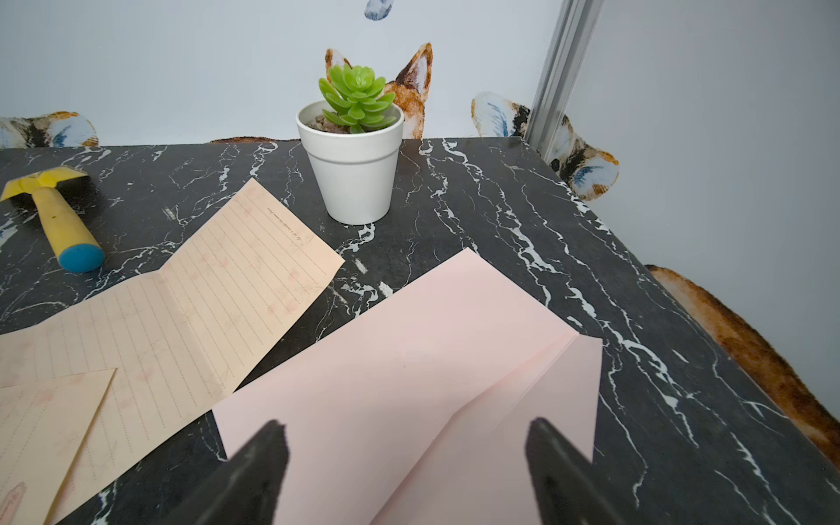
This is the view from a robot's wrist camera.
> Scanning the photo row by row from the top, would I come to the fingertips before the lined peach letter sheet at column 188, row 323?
No
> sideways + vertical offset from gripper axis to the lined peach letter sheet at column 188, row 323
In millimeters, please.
Left: 156 mm; down: 38 mm
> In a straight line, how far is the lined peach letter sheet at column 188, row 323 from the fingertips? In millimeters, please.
About 192 mm
